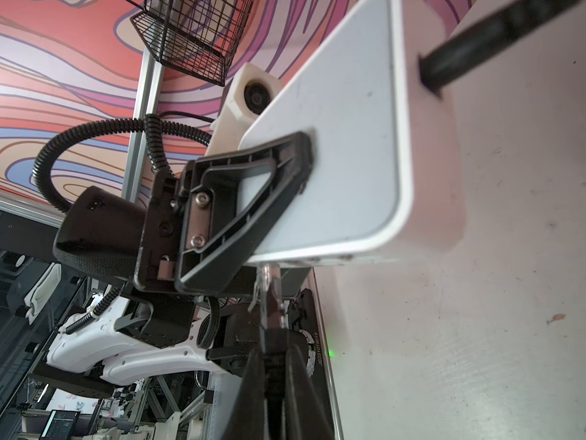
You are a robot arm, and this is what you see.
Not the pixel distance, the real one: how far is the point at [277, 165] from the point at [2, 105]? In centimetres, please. 63.8 centimetres.
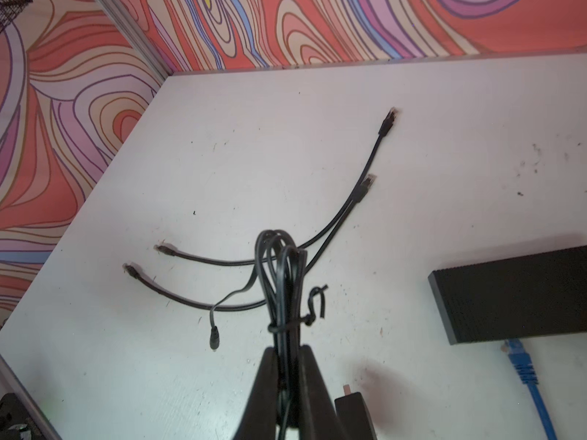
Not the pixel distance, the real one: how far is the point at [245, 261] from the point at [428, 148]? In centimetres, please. 30.5 centimetres.
